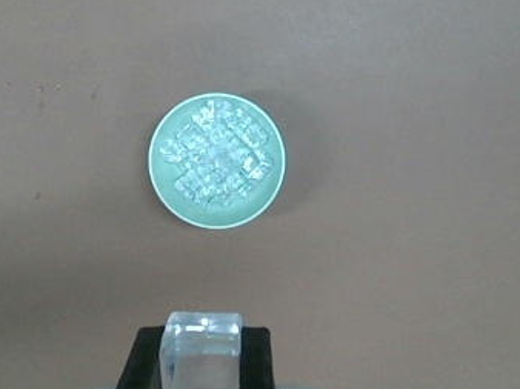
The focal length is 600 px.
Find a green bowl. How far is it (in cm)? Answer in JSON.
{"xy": [226, 217], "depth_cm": 60.5}
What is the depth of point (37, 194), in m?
0.642
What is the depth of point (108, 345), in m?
0.656
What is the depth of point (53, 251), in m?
0.647
